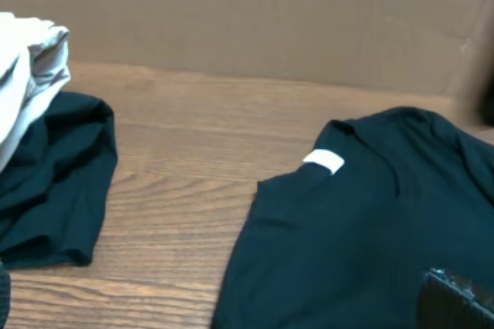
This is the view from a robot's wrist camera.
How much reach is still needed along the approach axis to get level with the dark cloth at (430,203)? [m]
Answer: 0.265 m.
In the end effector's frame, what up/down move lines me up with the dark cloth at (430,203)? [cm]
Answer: 16.8 cm down.
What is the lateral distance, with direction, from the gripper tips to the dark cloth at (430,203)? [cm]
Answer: 20.1 cm right.
